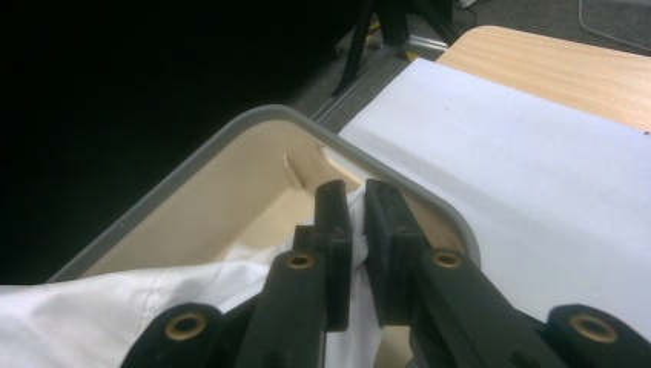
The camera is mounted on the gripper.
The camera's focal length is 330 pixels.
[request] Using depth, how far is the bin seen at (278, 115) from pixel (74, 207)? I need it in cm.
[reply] I get 106.8 centimetres.
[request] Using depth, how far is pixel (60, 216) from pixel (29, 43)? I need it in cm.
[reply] I get 49.7 centimetres.
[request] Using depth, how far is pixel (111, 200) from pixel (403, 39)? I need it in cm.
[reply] I get 126.3 centimetres.
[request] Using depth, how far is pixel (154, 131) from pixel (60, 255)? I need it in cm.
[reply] I get 49.5 centimetres.
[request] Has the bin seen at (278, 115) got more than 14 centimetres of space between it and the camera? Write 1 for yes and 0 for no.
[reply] 1
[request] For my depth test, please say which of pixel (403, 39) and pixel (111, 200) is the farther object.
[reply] Pixel (403, 39), it's more distant.
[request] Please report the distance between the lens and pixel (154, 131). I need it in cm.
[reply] It's about 106.4 centimetres away.
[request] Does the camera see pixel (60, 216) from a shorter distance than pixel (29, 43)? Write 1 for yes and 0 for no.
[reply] 0
